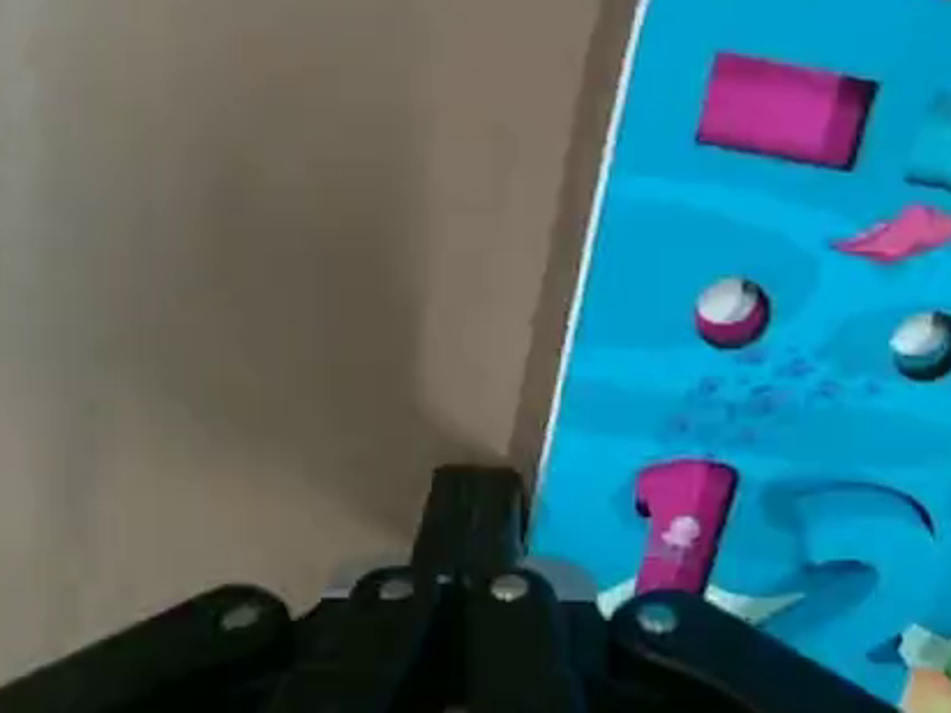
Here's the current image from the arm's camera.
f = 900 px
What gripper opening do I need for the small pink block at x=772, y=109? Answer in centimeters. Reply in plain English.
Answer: In reality, the small pink block at x=772, y=109 is 1.3 cm wide.
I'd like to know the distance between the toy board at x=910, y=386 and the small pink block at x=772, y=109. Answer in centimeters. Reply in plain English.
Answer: Taking depth into account, the toy board at x=910, y=386 and the small pink block at x=772, y=109 are 5.3 cm apart.
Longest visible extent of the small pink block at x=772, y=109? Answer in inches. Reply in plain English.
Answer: From one end to the other, the small pink block at x=772, y=109 is roughly 1.0 in.
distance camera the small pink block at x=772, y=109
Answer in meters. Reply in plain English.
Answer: The camera is separated from the small pink block at x=772, y=109 by 0.137 m.
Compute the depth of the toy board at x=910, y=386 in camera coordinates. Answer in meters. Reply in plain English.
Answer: The estimated depth of the toy board at x=910, y=386 from the camera is 0.148 m.
